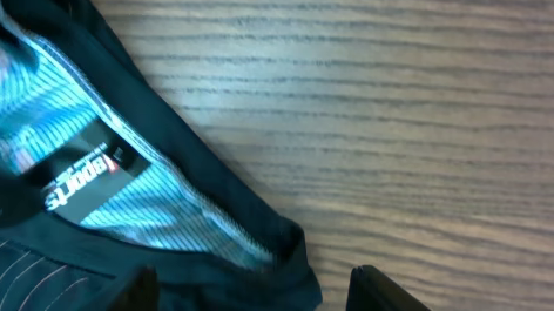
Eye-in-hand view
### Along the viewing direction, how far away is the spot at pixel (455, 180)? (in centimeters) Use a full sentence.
The distance between the lens and the spot at pixel (455, 180) is 21 centimeters.

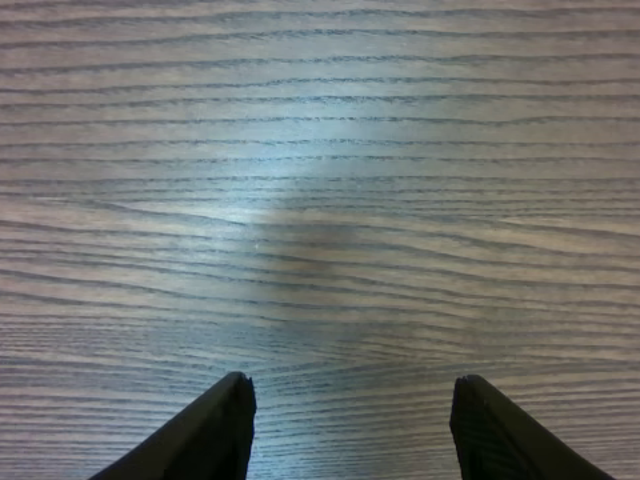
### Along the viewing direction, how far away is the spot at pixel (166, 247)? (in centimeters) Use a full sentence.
The distance between the lens and the spot at pixel (166, 247) is 20 centimeters.

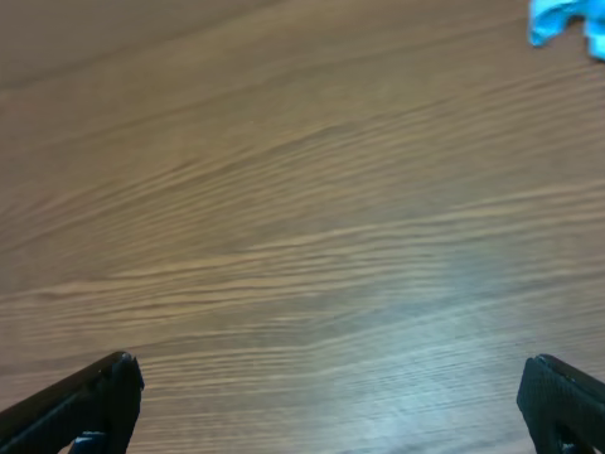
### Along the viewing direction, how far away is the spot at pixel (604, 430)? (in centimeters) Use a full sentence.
The distance between the lens and the spot at pixel (604, 430) is 6 centimeters.

